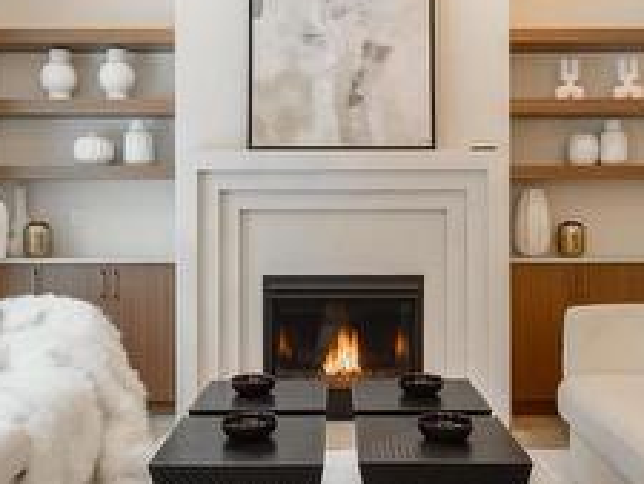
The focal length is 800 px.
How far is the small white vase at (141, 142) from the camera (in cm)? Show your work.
Edge pixels: (139, 119), (139, 165)
Physical span ≈ 25.5 cm
Apparent span = 165 − 119 = 46 px
Distance = focal length × physical span / apparent span = 800 × 25.5 / 46 = 443.5 cm
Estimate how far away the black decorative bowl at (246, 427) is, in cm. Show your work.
Edge pixels: (221, 427), (276, 427)
Physical span ≈ 14.8 cm
Apparent span = 276 − 221 = 55 px
Distance = focal length × physical span / apparent span = 800 × 14.8 / 55 = 215.3 cm
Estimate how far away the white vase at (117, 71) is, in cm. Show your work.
Edge pixels: (116, 47), (116, 101)
Physical span ≈ 29.7 cm
Apparent span = 101 − 47 = 54 px
Distance = focal length × physical span / apparent span = 800 × 29.7 / 54 = 440.0 cm
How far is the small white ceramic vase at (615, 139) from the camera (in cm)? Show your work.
Edge pixels: (614, 119), (613, 164)
Physical span ≈ 25.4 cm
Apparent span = √((614 − 613)² + (164 − 119)²) = 45 px
Distance = focal length × physical span / apparent span = 800 × 25.4 / 45 = 451.6 cm
